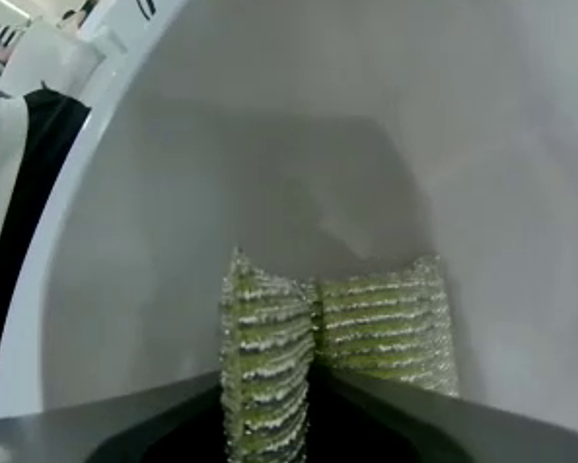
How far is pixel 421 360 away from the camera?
0.355 feet

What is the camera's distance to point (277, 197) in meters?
0.180

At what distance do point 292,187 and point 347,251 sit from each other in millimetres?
52

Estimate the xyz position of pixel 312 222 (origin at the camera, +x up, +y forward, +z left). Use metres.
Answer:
(0.005, 0.182, -0.015)

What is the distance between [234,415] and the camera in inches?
2.98

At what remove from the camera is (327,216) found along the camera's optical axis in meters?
0.182

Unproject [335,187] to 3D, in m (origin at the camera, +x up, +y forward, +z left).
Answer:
(0.027, 0.181, -0.029)

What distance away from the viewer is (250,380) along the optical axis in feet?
0.253

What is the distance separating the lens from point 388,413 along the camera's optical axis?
67mm

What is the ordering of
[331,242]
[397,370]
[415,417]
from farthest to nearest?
1. [331,242]
2. [397,370]
3. [415,417]

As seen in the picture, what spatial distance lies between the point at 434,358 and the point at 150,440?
0.106 m

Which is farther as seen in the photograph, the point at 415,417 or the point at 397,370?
the point at 397,370

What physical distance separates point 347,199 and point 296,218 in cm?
3.4

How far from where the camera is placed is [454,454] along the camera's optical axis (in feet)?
0.160

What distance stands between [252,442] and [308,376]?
2.7 cm

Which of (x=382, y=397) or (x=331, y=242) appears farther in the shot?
(x=331, y=242)

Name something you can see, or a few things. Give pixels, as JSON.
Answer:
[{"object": "greenish-gold mesh scrubber", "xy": [378, 321]}]

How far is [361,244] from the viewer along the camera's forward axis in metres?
0.180
